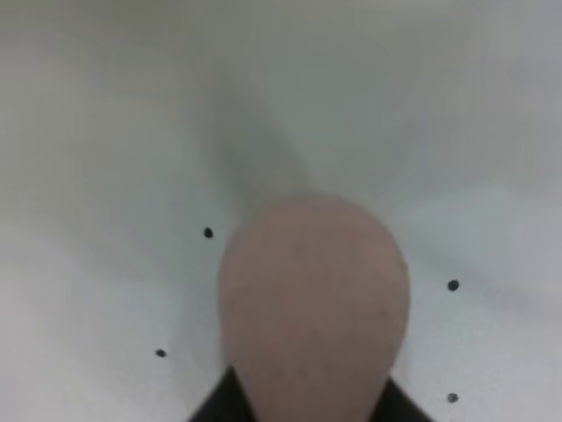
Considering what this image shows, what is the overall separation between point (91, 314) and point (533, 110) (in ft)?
0.372

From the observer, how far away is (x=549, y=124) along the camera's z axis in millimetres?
115

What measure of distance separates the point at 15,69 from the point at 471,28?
0.099m

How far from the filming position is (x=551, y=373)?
93 mm

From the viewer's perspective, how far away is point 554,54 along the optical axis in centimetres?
11.1

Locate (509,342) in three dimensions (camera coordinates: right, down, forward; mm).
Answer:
(46, 26, 107)

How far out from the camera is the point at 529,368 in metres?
0.100

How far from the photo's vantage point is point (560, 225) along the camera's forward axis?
0.120m

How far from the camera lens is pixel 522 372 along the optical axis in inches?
4.05

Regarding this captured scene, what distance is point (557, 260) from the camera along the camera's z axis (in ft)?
0.400

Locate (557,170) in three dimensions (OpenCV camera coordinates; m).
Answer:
(0.061, -0.010, 0.117)

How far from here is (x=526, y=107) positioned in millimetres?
114

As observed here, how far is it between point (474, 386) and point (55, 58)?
0.124m

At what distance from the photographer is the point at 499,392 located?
0.366ft

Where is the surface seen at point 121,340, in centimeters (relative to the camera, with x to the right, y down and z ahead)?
(-4.0, 3.2, 13.5)
